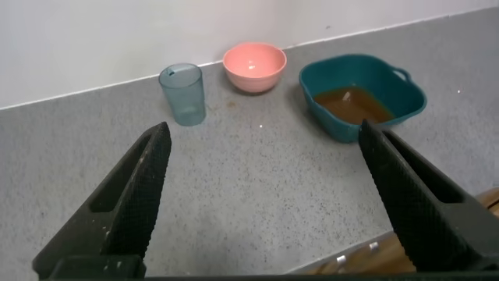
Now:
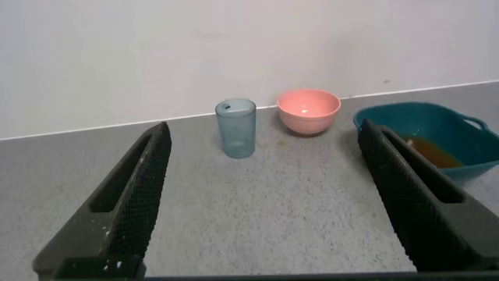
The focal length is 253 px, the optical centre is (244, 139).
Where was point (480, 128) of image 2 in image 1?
[405, 79]
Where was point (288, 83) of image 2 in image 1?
[233, 36]
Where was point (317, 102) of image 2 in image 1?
[264, 57]
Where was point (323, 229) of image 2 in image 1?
[277, 188]
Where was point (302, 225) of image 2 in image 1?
[258, 187]
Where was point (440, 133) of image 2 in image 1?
[374, 83]
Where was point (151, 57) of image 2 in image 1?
[68, 16]
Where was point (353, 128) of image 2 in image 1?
[298, 82]
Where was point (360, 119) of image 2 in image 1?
[306, 75]
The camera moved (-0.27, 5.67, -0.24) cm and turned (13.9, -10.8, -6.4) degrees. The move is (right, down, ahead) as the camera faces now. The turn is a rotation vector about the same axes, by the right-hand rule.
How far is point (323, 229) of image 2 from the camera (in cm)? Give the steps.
In image 1: (277, 188)
Lens distortion: small
Without the rotation = (277, 188) rotated by (-13.9, 10.8, 6.4) degrees = (322, 267)
Disparity in y = 267 - 229 = 38 px
Pixels from centre = 267 - 139 = 128 px
Depth = (focal length * move down - pixels from centre * move ahead) / disparity = (253 * 5.67 - 128 * (-0.24)) / 38 = (1434.51 - (-30.72)) / 38 = 1465.23 / 38 = 38.6 cm
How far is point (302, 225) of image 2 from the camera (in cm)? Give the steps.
In image 1: (258, 187)
Lens distortion: small
Without the rotation = (258, 187) rotated by (-13.9, 10.8, 6.4) degrees = (300, 262)
Disparity in y = 262 - 225 = 37 px
Pixels from centre = 262 - 139 = 123 px
Depth = (focal length * move down - pixels from centre * move ahead) / disparity = (253 * 5.67 - 123 * (-0.24)) / 37 = (1434.51 - (-29.52)) / 37 = 1464.03 / 37 = 39.6 cm
